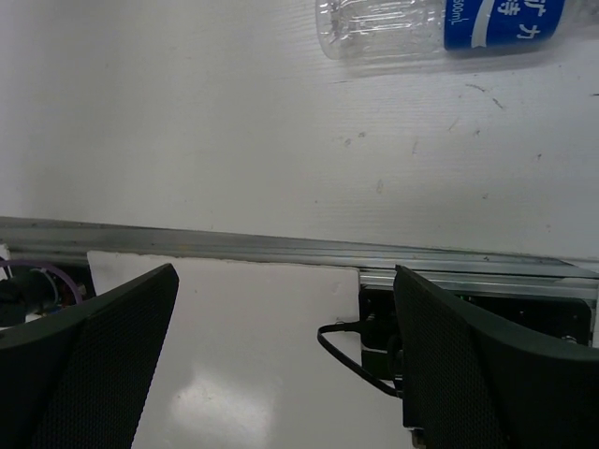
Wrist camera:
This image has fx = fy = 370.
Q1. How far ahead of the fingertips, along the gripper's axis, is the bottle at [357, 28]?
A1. 10.3in

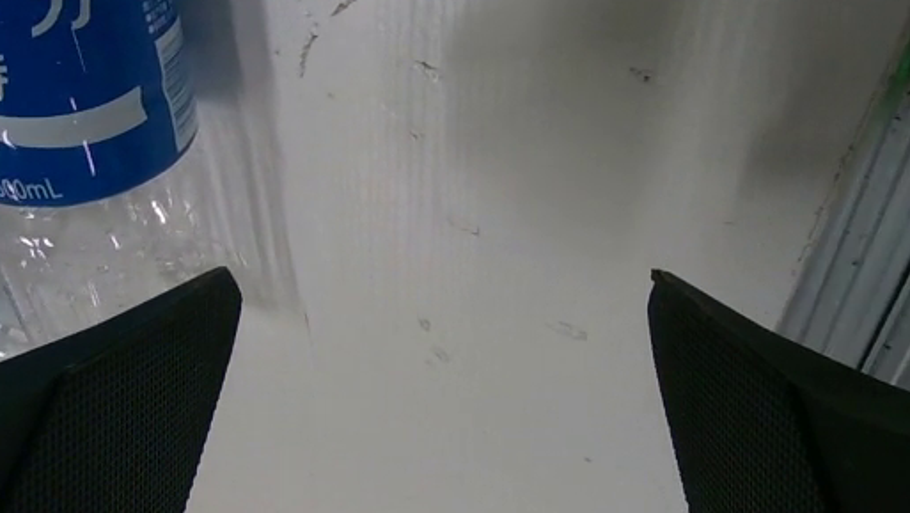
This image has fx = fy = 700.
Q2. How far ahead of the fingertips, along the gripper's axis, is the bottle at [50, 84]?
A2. 1.5in

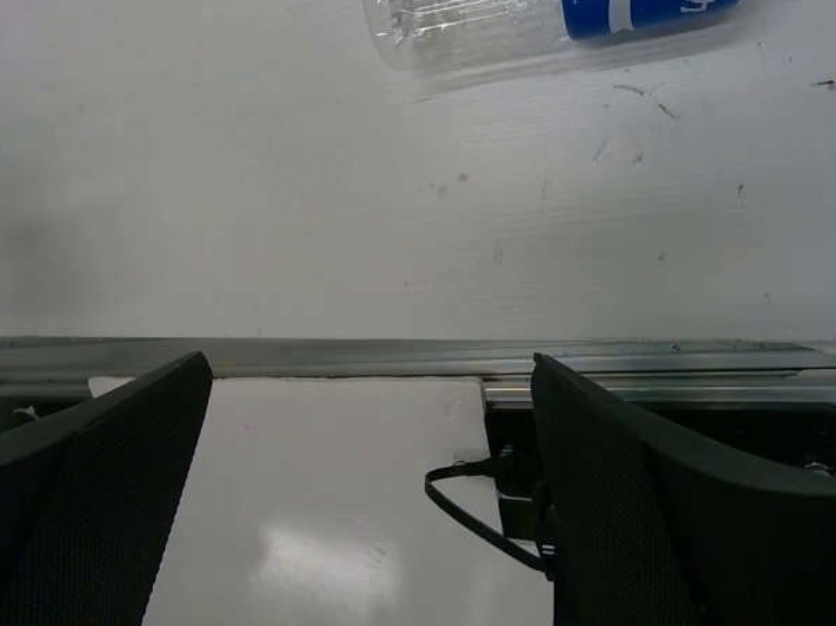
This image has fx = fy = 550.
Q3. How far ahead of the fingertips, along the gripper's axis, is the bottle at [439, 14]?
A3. 9.5in

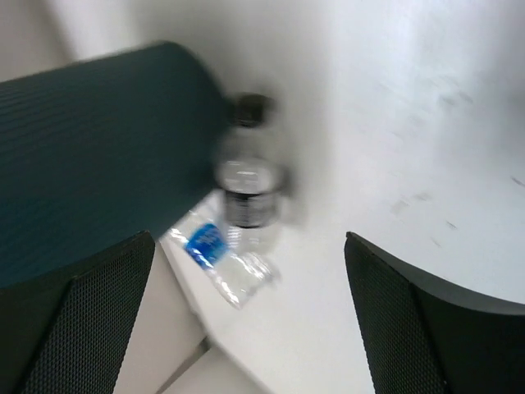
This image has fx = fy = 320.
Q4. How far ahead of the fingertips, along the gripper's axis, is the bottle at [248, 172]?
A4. 4.0in

